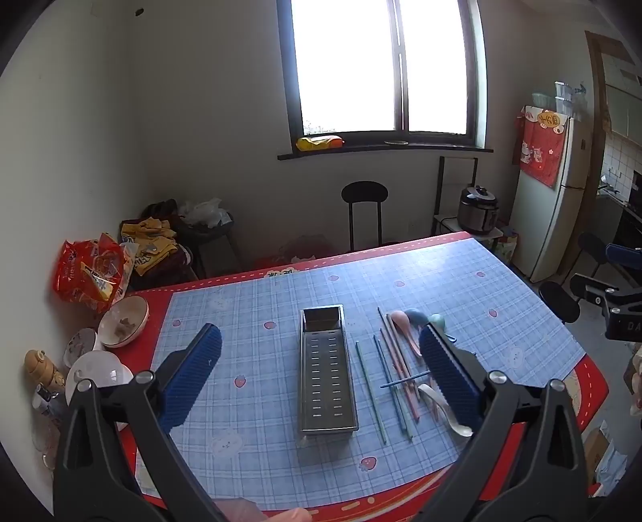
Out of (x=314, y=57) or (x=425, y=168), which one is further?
(x=425, y=168)

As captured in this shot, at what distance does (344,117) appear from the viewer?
4.267ft

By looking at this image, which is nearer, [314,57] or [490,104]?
[314,57]

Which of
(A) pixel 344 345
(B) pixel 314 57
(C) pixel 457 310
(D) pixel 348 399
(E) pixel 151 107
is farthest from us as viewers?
(B) pixel 314 57

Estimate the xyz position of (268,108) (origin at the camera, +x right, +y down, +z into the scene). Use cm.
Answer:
(-27.0, -76.7, 108.6)

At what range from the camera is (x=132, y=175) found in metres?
0.924

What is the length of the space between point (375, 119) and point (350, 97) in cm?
21.2

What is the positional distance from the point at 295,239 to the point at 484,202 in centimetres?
119.1

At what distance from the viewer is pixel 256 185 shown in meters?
1.278

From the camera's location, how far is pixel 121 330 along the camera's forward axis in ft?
1.675

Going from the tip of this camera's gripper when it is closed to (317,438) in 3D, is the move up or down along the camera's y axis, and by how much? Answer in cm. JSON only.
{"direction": "down", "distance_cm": 26.9}

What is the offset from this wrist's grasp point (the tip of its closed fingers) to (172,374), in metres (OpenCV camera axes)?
(-0.053, 0.007, -0.061)

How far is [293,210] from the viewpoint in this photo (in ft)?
4.575

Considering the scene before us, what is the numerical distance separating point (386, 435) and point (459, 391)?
36.4cm

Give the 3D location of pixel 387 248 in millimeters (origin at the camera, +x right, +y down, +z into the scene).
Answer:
(217, -32, 788)

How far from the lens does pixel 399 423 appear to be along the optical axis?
343 millimetres

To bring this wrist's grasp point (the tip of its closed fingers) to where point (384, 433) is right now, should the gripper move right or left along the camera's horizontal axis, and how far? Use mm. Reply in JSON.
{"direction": "right", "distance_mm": 107}

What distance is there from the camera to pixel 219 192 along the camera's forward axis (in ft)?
4.088

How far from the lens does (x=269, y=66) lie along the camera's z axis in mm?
963

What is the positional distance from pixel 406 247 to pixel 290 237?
83.8 cm

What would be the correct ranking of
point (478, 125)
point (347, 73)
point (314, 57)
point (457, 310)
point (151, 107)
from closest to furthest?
point (457, 310) < point (151, 107) < point (314, 57) < point (347, 73) < point (478, 125)

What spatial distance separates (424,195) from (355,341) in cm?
134.9

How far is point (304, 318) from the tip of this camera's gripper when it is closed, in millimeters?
427

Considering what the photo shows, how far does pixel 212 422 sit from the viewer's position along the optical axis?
14.09 inches

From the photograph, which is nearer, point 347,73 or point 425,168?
point 347,73

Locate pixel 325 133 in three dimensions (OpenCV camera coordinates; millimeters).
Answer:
(25, -731, 1326)

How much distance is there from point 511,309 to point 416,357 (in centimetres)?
32.1
